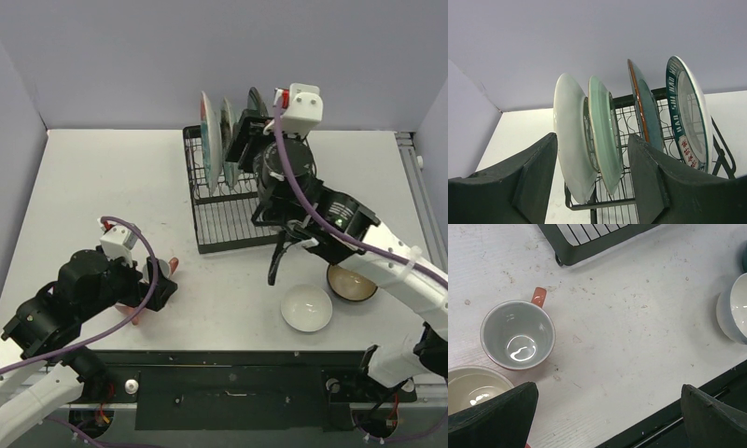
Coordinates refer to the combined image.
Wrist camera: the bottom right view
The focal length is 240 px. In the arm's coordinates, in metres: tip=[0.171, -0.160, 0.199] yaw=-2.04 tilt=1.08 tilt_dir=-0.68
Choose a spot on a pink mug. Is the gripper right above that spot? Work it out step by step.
Pink mug: pixel (517, 334)
Where the gripper would land: (562, 393)
Error right in the picture ≈ -0.062 m
Error up in the picture ≈ 0.073 m
Picture right, in the arm's axes = (cos(yaw), sin(yaw)) = (cos(-2.04), sin(-2.04)) = (-0.452, -0.892)
Picture up, in the arm's axes = (-sin(yaw), cos(yaw)) = (0.892, -0.452)
Move = error right · picture right + error up · picture up = -0.062 · (-0.452, -0.892) + 0.073 · (0.892, -0.452) = (0.093, 0.022) m
Goal = tip + move = (0.171, -0.160) + (0.093, 0.022) = (0.264, -0.138) m
Distance to move = √(0.093² + 0.022²) = 0.096 m
Lined up (within 0.02 m)? 0.096 ≥ 0.02, so no
